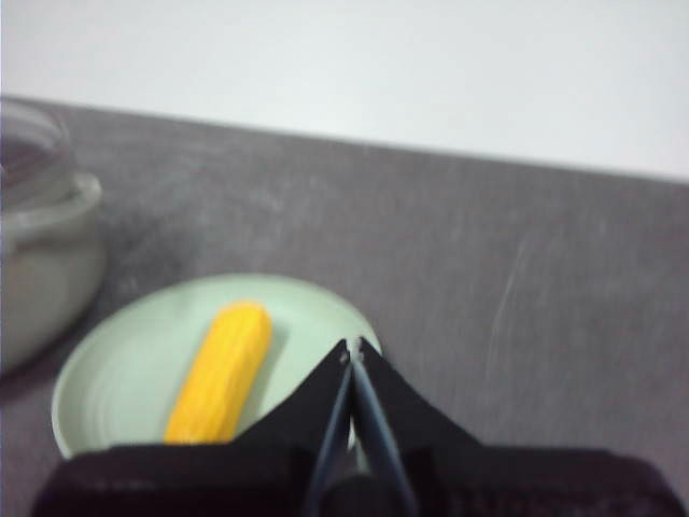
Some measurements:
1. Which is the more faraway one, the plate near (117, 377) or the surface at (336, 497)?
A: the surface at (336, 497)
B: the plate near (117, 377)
B
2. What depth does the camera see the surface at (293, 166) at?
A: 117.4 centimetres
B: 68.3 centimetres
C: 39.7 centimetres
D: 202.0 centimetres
B
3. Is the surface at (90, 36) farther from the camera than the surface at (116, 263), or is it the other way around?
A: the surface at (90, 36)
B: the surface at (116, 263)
A
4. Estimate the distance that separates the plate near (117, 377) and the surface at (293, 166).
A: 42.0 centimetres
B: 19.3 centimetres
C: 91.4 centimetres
A
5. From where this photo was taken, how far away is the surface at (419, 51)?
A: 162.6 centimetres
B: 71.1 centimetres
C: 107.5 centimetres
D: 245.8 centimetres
B
